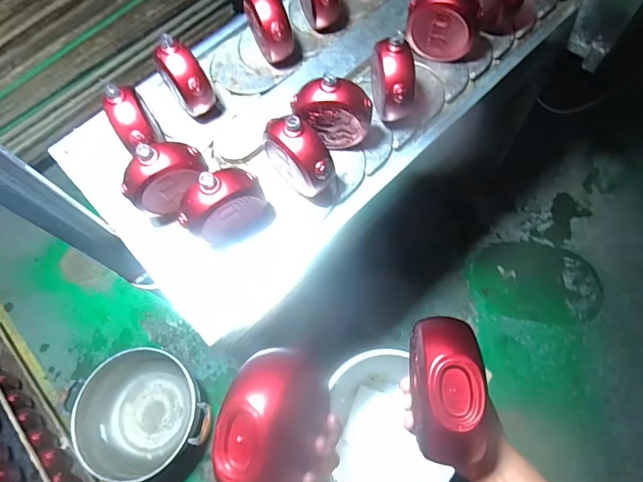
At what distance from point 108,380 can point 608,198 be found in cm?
173.4

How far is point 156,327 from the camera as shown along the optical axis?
138.3 cm

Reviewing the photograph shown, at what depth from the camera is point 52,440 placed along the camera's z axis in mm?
1136

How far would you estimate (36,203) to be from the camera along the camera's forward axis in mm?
581

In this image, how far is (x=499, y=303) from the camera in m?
1.32

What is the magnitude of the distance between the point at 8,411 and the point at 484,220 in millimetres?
1501

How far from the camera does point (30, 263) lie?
1483mm

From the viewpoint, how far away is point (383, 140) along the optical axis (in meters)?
0.77

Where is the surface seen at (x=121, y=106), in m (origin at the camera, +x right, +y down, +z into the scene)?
(-0.338, -0.229, 0.692)

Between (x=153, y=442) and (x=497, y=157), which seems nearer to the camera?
(x=153, y=442)

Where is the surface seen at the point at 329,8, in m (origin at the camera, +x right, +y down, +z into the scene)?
(0.016, -0.472, 0.830)

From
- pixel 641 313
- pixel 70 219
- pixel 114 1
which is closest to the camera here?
pixel 70 219

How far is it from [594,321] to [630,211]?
45.0 centimetres

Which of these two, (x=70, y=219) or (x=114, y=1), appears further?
(x=114, y=1)

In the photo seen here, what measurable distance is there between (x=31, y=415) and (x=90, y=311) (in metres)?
0.37

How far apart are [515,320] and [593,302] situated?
0.822 ft

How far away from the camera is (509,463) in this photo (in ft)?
1.33

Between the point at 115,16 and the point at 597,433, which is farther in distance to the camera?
the point at 115,16

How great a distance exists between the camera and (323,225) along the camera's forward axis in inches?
40.74

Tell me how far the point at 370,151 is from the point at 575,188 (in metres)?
1.07

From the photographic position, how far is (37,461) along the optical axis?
1.00 m

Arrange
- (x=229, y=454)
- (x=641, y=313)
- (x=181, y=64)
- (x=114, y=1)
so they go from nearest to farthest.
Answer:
(x=229, y=454) < (x=181, y=64) < (x=641, y=313) < (x=114, y=1)

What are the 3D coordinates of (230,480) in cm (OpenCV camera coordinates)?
(-7.3, 19.1, 32.7)
